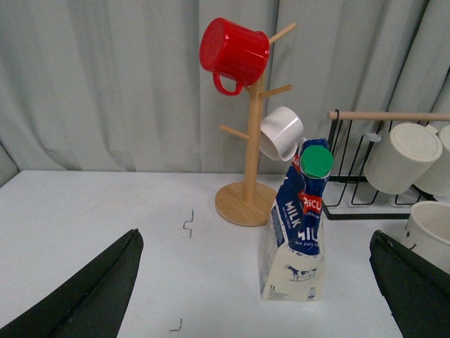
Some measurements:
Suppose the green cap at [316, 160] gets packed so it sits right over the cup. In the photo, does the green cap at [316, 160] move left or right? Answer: left
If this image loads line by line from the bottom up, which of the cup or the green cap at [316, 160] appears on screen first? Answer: the green cap
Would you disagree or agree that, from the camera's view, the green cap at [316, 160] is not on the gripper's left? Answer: agree
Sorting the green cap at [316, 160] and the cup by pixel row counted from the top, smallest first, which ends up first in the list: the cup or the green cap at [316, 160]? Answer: the cup
